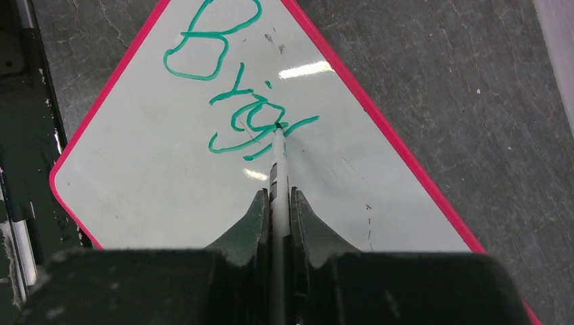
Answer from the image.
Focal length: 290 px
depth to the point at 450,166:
41.7 cm
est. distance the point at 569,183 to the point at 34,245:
73.2 cm
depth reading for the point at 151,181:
24.5 cm
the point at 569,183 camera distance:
45.5 cm
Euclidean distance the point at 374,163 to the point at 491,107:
37.6 cm
